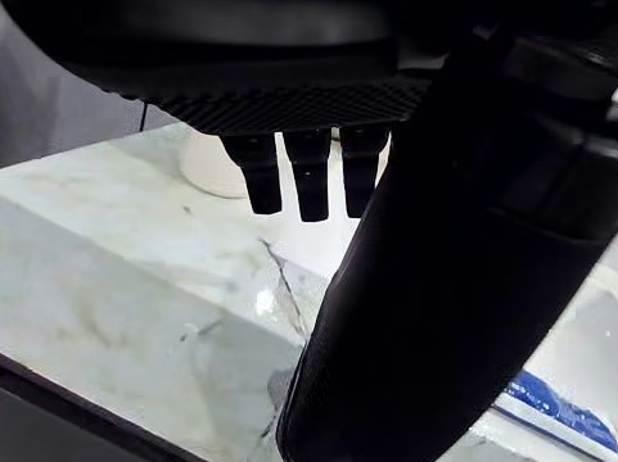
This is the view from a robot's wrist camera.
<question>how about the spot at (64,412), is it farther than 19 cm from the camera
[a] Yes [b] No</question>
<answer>a</answer>
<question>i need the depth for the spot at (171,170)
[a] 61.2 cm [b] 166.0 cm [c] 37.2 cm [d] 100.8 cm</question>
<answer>c</answer>
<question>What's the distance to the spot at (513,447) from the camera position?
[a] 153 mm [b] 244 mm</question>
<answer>b</answer>
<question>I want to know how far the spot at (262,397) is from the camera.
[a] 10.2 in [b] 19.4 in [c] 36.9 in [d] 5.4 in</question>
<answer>a</answer>
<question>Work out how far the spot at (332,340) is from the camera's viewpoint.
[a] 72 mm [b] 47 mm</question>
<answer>a</answer>
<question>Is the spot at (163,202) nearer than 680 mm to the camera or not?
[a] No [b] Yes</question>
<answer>b</answer>
